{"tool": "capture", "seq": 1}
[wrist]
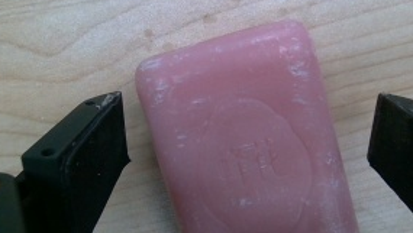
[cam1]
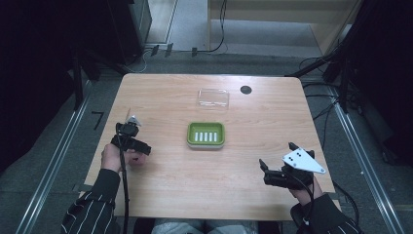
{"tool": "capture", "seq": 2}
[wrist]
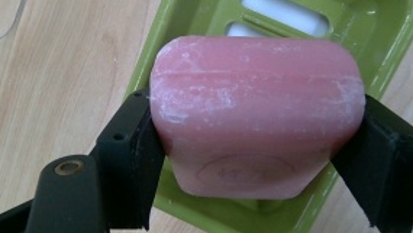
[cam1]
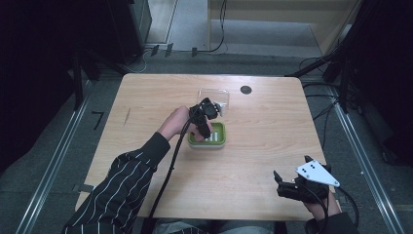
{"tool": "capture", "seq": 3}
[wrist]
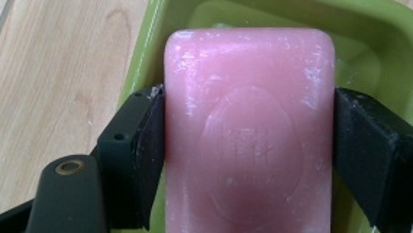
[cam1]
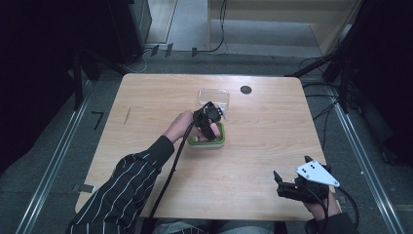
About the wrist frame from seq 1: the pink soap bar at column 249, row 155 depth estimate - 8.7cm
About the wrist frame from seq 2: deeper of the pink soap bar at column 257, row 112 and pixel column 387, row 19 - pixel column 387, row 19
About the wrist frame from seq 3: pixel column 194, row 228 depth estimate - 8.5cm
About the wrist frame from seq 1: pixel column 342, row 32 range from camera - 11.1cm
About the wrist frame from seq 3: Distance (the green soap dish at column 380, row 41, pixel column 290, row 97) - 4.7cm
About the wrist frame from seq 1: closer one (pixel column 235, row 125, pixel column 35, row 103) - pixel column 235, row 125
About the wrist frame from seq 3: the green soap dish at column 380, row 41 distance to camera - 10.1cm
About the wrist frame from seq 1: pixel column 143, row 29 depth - 11.4cm
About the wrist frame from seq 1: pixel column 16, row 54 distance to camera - 11.7cm
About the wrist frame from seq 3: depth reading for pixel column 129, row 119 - 7.7cm
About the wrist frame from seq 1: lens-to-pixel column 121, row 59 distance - 11.5cm
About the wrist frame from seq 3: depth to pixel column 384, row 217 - 7.0cm
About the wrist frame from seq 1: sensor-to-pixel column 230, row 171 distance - 8.8cm
